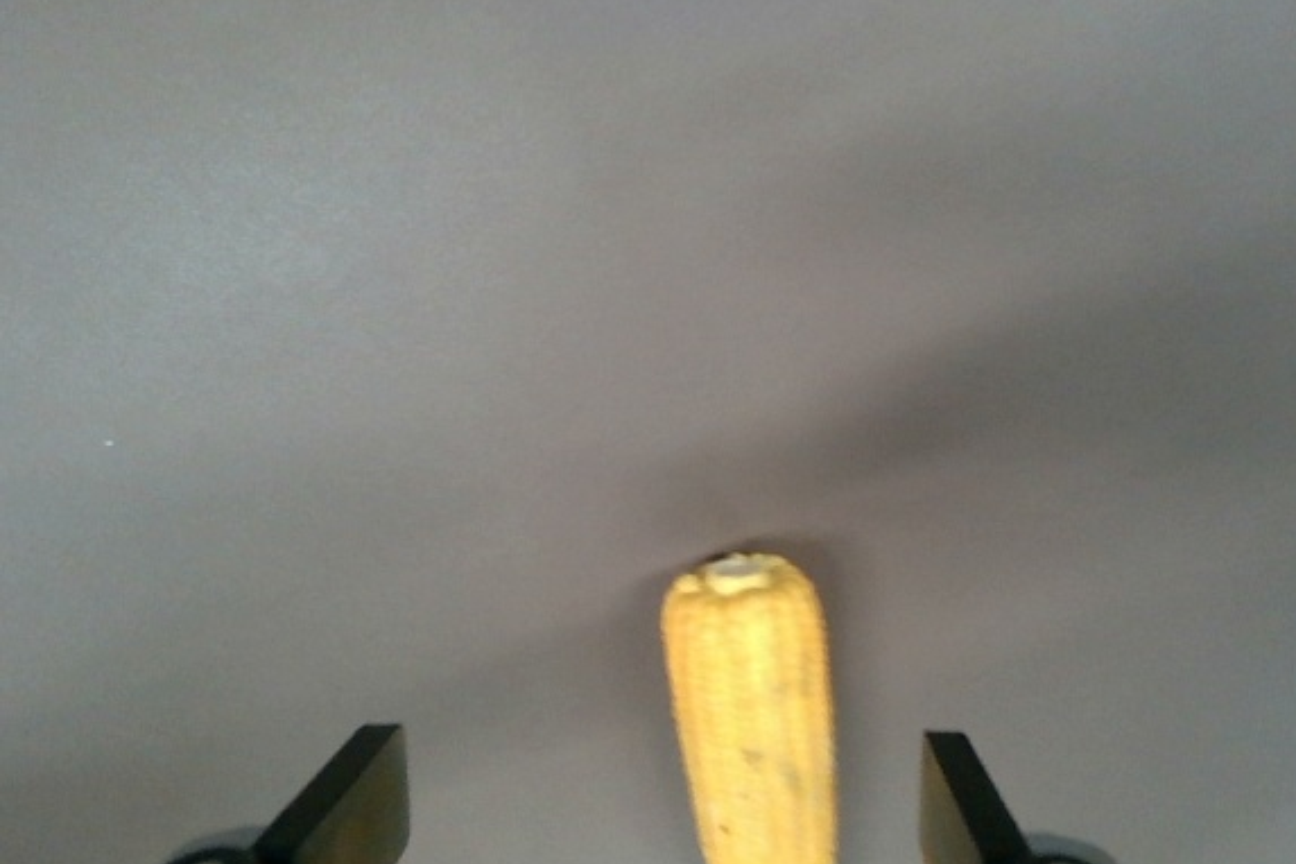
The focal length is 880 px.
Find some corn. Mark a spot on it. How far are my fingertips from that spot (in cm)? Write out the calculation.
Where the fingertips would meet: pixel (671, 752), depth ≈ 16.4 cm
Corn: pixel (747, 650), depth ≈ 26.1 cm
Forward = object depth - fingertip depth = 26.1 - 16.4 = 9.7 cm
Right of the fingertips ≈ 1.6 cm
Down from the fingertips ≈ 0.5 cm
Total distance = √(forward² + right² + down²) = √(9.7² + 1.6² + 0.5²) = 9.8 cm
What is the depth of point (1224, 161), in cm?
26.7
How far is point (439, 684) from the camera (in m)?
0.311
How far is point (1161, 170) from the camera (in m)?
0.267
